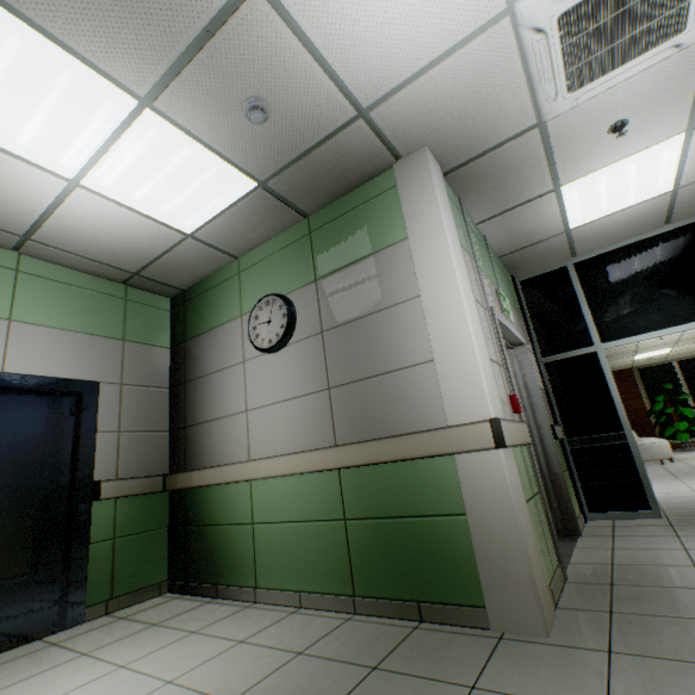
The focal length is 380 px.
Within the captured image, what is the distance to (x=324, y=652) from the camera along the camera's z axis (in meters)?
2.17

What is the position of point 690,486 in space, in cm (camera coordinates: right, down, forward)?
(542, 221, 622)

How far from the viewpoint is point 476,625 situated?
7.38ft

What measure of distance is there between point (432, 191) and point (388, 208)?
39cm

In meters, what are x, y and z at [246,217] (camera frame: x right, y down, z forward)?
(-0.95, -1.21, 3.52)

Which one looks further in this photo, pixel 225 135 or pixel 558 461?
pixel 558 461

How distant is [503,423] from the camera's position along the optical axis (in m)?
2.45

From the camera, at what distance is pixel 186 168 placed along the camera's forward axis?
2.88 metres

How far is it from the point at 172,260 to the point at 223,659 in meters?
3.48

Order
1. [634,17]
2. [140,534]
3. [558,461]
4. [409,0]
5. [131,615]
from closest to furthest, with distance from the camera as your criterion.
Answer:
[409,0] → [634,17] → [131,615] → [140,534] → [558,461]

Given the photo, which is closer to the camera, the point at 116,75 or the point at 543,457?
the point at 116,75

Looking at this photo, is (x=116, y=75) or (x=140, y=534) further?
(x=140, y=534)

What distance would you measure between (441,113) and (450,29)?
0.57 metres

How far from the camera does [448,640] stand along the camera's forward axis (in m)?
2.14

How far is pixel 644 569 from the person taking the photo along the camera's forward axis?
287 centimetres

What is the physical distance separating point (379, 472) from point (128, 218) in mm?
3029

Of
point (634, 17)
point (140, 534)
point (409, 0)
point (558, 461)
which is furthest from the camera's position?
point (558, 461)

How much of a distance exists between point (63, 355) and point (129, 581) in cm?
225

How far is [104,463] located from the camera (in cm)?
367

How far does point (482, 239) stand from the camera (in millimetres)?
4305

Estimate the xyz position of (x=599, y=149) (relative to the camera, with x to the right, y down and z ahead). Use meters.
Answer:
(2.16, -1.70, 3.35)

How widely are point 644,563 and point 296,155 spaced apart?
4.11 meters

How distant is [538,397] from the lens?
445 cm
